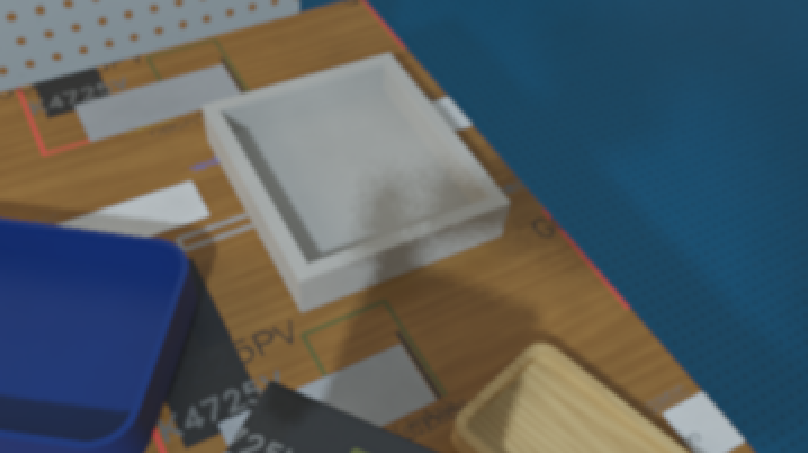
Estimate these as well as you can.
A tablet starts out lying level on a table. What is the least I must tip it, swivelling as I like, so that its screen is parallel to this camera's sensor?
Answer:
~41°.
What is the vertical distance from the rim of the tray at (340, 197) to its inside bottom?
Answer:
~0.019 m.
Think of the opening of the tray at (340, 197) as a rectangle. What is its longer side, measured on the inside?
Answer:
~0.122 m.
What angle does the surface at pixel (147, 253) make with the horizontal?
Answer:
~89°.
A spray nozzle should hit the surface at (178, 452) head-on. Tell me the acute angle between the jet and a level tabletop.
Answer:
~90°.
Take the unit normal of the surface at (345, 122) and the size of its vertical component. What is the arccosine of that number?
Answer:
~0°.
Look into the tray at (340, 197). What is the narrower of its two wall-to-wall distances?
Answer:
~0.105 m.
